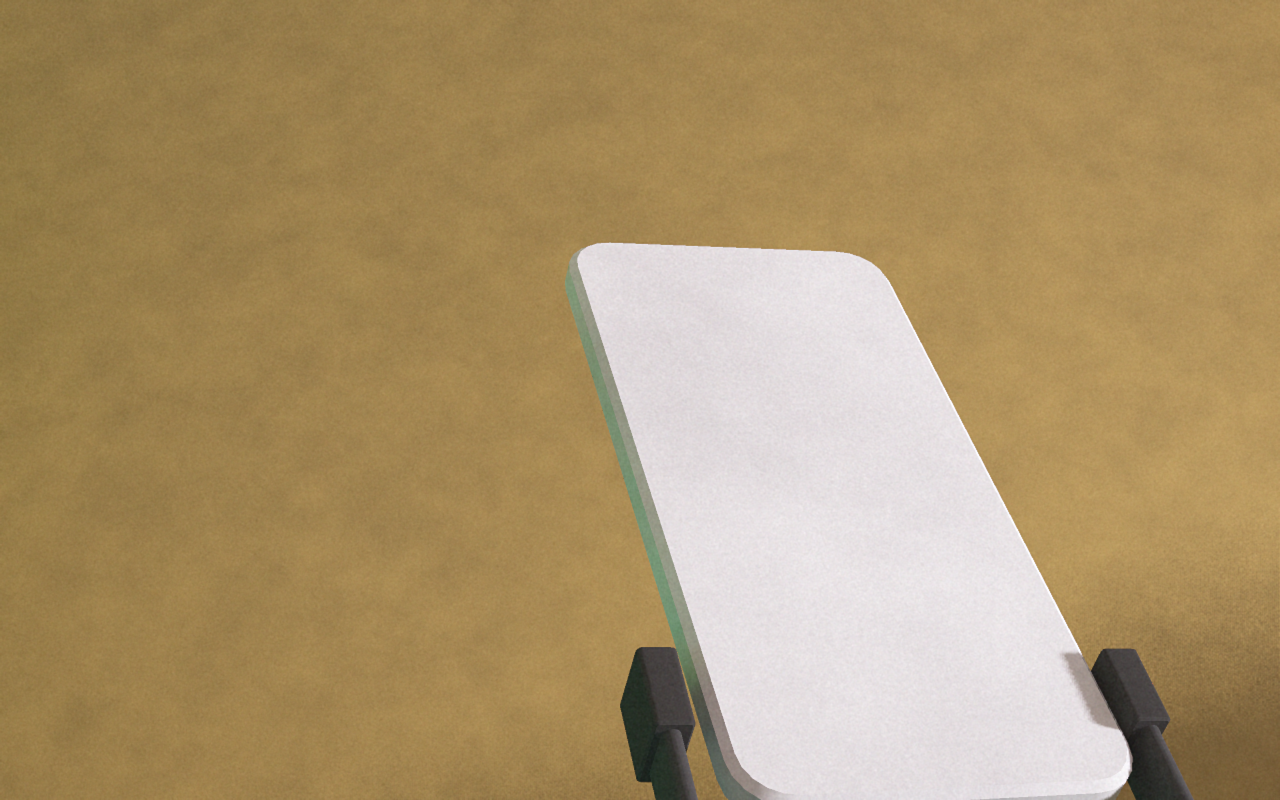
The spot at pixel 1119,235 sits 6 ft from the camera.
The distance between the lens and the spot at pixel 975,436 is 6 ft.
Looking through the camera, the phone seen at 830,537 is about 1 ft away.
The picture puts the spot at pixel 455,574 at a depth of 5 ft.
